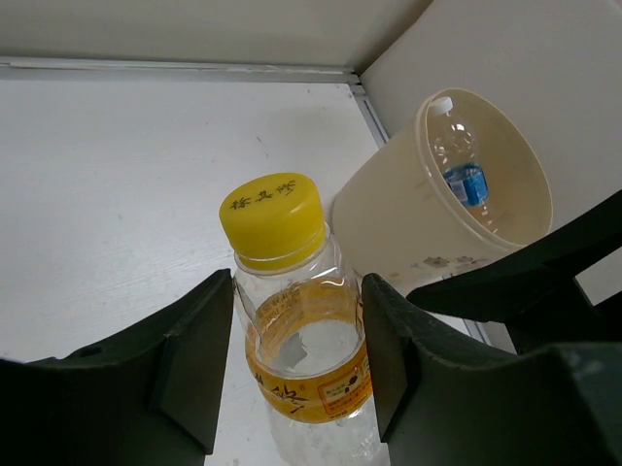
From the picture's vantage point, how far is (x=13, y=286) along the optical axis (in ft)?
1.299

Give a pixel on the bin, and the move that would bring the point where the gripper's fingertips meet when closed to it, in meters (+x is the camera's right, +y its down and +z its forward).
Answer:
(390, 214), offset (0.105, -0.048, 0.346)

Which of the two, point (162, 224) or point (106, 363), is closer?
point (106, 363)

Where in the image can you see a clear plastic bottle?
(292, 301)

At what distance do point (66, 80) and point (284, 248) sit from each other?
55.5cm

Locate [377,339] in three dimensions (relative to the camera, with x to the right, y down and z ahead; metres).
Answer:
(0.019, 0.031, 0.116)

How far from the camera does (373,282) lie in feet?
0.423

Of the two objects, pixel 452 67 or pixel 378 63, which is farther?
pixel 378 63

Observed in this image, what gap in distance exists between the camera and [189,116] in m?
0.581

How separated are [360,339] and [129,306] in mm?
384

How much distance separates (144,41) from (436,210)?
1.621 feet

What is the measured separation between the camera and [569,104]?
0.597m

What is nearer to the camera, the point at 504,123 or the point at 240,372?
the point at 240,372

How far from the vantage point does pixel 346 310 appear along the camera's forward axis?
0.459 ft

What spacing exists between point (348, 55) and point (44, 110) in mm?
580

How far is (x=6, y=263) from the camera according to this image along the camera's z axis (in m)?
0.401

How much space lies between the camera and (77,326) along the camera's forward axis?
0.410m

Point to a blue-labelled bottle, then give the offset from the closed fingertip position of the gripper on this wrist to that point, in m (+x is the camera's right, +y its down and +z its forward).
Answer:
(465,180), offset (0.208, -0.094, 0.357)

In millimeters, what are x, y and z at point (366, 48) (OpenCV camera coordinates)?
(114, -410, 813)

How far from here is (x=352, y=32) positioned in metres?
0.747
